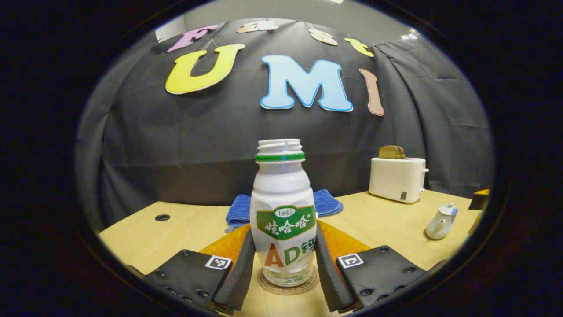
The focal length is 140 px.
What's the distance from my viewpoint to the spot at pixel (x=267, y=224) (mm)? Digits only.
97
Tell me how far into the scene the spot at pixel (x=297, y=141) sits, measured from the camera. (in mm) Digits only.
108
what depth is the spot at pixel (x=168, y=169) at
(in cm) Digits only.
38.1
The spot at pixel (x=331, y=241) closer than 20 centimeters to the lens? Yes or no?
Yes
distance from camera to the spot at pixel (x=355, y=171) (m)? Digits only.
0.523
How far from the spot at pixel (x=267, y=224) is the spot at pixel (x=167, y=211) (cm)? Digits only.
48.7
